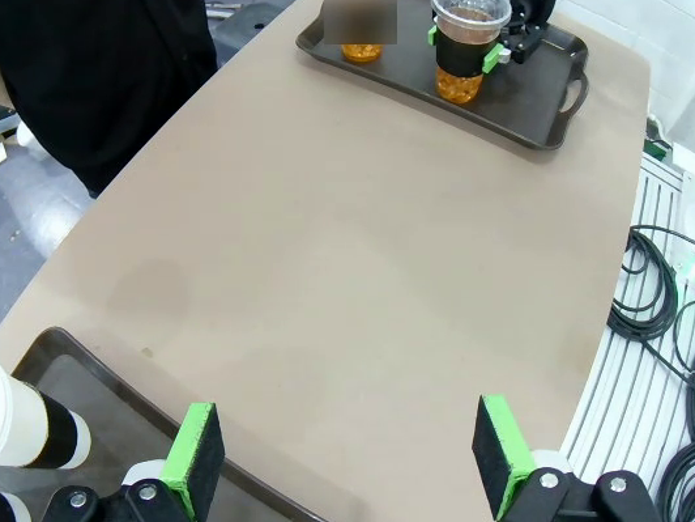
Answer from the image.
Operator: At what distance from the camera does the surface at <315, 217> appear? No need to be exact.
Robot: 52 centimetres.
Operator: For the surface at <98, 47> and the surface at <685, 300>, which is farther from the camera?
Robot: The surface at <685, 300>.
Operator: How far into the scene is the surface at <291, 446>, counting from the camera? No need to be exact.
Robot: 41 centimetres.
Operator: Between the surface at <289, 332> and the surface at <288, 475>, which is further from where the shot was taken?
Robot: The surface at <289, 332>.
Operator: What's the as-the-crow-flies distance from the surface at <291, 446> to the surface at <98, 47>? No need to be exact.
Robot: 53 centimetres.
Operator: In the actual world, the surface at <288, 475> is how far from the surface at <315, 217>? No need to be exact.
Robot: 27 centimetres.
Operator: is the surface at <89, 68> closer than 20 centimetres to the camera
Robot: No.
